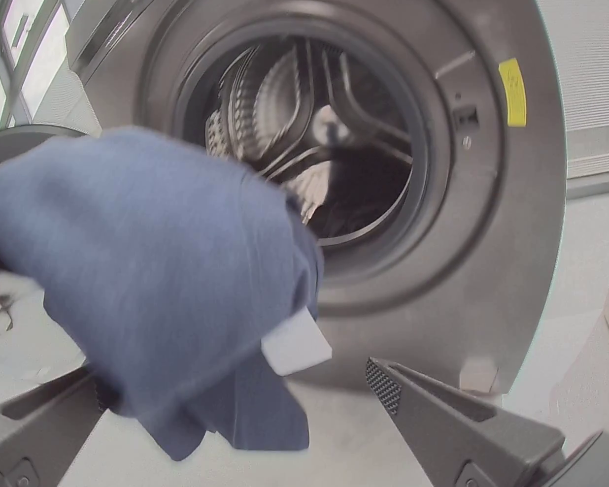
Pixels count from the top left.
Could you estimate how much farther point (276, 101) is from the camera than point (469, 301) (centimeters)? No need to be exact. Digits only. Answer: 22
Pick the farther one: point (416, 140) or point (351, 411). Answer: point (351, 411)
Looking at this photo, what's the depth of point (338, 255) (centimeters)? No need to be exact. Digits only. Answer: 36
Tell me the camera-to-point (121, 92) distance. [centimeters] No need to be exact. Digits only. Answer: 27
